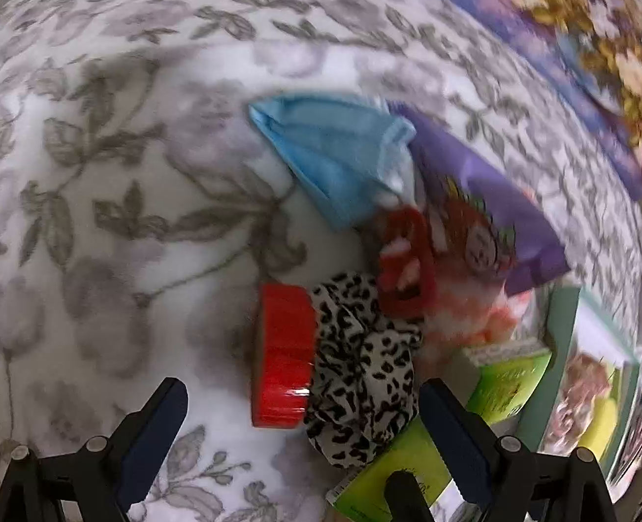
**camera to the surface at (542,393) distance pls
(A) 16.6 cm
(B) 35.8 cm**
(A) 16.6 cm

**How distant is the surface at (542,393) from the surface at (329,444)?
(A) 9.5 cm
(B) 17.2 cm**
(B) 17.2 cm

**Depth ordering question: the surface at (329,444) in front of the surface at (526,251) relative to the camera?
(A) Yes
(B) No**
(B) No

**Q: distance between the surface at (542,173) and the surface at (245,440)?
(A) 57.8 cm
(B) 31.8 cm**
(B) 31.8 cm

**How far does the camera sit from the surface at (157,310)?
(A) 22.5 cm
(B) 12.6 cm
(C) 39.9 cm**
(B) 12.6 cm

